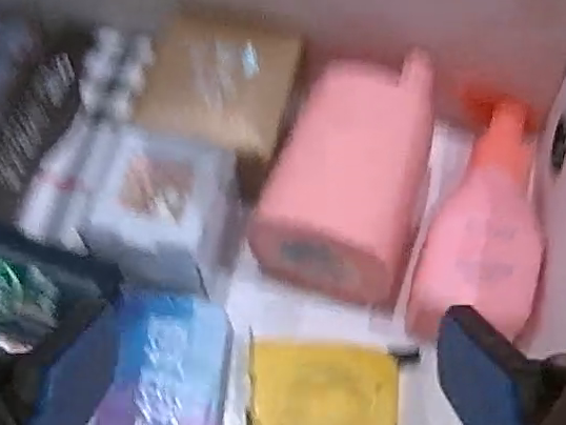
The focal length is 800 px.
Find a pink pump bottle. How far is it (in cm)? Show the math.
Pixel: (483, 251)
Opposite edges: (436, 214), (542, 233)
Apparent span = √((542 − 436)² + (233 − 214)²) = 108 px
Real span ≈ 4.0 cm
Depth = focal length × real span ÷ apparent span = 800 × 4.0 ÷ 108 = 29.6 cm
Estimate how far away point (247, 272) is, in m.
0.312
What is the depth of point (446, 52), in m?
0.304
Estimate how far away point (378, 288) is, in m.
0.286
